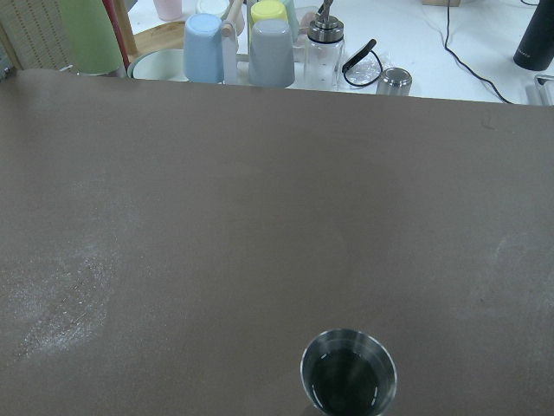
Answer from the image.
How far away from the viewer does the point at (186, 156) sit?
a: 13.0 centimeters
b: 24.9 centimeters
c: 47.7 centimeters
Answer:
c: 47.7 centimeters
What's the distance from my viewpoint to the point at (221, 270)?
a: 54.9 centimeters
b: 37.4 centimeters
Answer:
b: 37.4 centimeters
Who's closer to the camera, the point at (330, 373) or the point at (186, 362)?
a: the point at (330, 373)
b: the point at (186, 362)
Answer:
a: the point at (330, 373)
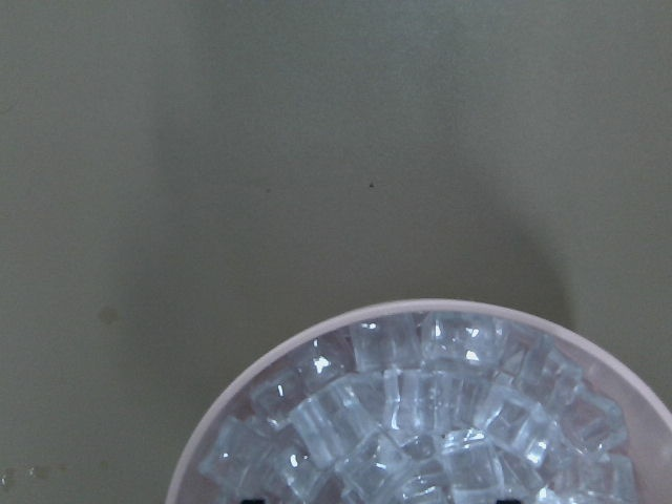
How far away from the viewer does the point at (14, 42) sit?
a: 25.8 centimeters
b: 12.9 centimeters
Answer:
a: 25.8 centimeters
What's the distance from my viewpoint to the point at (641, 72)?
a: 13.0 centimeters
b: 6.9 centimeters
c: 24.6 centimeters
Answer:
c: 24.6 centimeters
Who's closer to the camera, the point at (375, 396) or the point at (251, 17)?
a: the point at (375, 396)
b: the point at (251, 17)
Answer:
a: the point at (375, 396)
